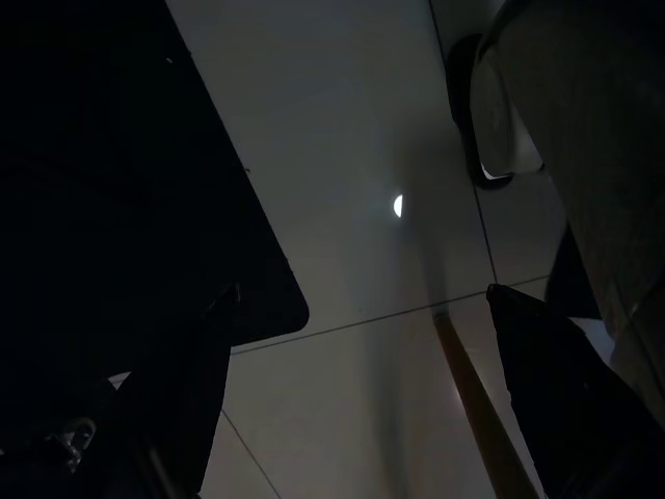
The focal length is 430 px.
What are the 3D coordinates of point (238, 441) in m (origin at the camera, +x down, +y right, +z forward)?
(0.423, -0.218, 0.914)

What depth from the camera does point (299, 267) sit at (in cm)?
69.1

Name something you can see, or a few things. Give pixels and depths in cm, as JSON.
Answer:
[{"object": "floor tiles", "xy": [343, 208], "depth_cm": 63.8}]

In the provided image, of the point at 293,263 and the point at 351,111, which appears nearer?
the point at 351,111

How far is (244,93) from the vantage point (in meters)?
0.57

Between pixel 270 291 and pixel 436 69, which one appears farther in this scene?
pixel 270 291

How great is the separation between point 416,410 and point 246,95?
648 mm

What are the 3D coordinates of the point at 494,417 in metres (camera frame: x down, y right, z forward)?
(0.210, 0.190, 0.517)

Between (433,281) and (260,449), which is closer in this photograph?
(433,281)

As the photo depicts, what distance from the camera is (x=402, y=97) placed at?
559 mm

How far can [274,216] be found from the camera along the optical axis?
0.65 metres

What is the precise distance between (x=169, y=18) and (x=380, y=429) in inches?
31.44

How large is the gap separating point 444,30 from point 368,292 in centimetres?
39.8

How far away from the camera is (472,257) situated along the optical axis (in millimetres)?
666

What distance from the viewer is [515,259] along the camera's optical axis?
2.179ft

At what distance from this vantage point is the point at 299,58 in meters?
0.54

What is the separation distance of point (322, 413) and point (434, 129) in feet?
1.94

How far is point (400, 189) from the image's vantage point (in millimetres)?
620
